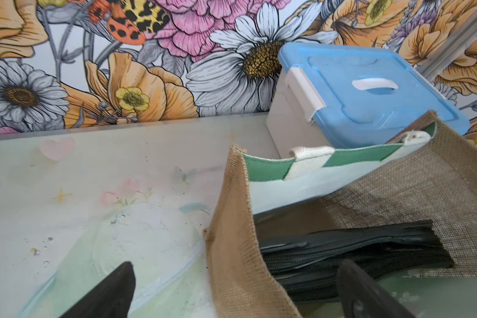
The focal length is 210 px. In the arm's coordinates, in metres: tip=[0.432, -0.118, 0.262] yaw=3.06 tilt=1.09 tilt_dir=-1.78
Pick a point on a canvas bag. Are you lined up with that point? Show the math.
Canvas bag: pixel (446, 185)
Going straight down, the gripper lands at: (200, 299)
Error right in the image ≈ 0.270 m
Error up in the image ≈ 0.102 m
Image right, in the arm's axes = (cos(yaw), sin(yaw)) = (cos(3.06), sin(3.06)) = (-0.997, 0.082)
Image up, in the arm's axes = (-sin(yaw), cos(yaw)) = (-0.082, -0.997)
Move = error right * image right + error up * image up = 0.270 * (-0.997, 0.082) + 0.102 * (-0.082, -0.997) = (-0.278, -0.080) m
Target = tip + move = (0.432, -0.118) + (-0.278, -0.080) = (0.154, -0.198) m
Distance to move = sqrt((-0.278)^2 + (-0.080)^2) = 0.289 m
Lined up (within 0.02 m)? 0.289 >= 0.02, so no
